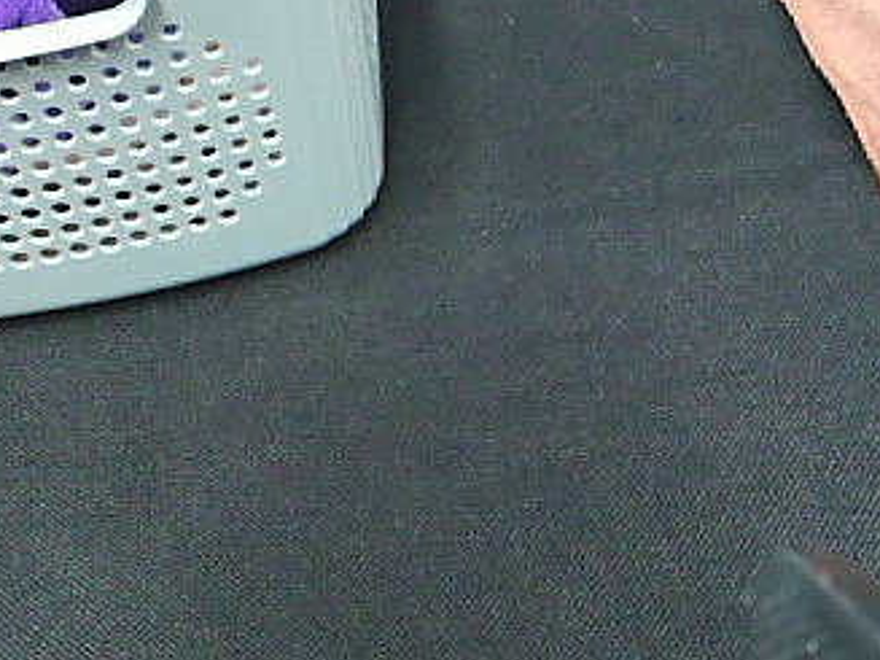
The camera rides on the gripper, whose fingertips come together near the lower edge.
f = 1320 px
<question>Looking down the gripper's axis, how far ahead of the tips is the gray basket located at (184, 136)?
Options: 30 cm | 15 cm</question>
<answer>30 cm</answer>
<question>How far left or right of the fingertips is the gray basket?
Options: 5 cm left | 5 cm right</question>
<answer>5 cm left</answer>
